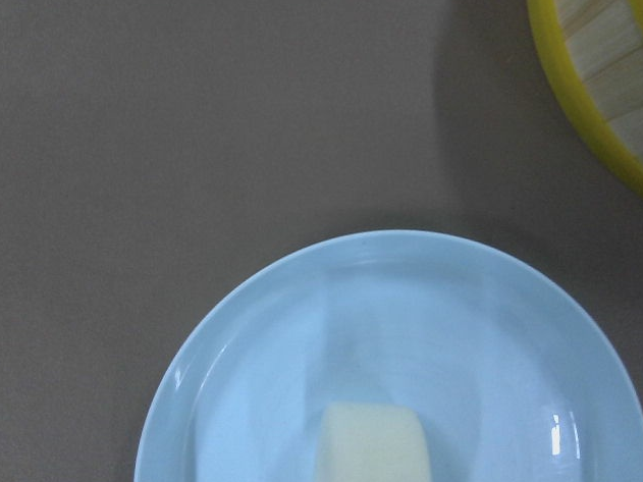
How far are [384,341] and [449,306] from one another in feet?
0.10

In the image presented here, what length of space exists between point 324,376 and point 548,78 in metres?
0.15

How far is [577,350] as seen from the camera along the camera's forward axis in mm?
180

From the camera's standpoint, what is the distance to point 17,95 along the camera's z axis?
18.6 centimetres

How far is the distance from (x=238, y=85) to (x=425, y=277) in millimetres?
107

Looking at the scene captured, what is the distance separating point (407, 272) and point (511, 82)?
0.09 metres

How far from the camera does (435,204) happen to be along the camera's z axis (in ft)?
0.63

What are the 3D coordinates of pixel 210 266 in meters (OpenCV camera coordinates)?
(-0.044, 0.010, 0.187)

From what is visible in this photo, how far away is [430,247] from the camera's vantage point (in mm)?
173

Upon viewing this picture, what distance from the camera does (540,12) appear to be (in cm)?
19.0

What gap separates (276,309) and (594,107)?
0.14 metres

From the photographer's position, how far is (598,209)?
0.20 m

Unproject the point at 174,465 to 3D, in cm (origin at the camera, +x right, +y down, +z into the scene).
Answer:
(-5.3, 8.1, 17.0)

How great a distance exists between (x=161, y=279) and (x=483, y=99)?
0.493 ft

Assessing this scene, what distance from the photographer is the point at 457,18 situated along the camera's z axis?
19.8 centimetres

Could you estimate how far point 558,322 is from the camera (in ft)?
0.59

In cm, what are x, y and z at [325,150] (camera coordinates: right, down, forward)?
(0.2, -3.7, 19.2)

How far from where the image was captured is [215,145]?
18.9 centimetres
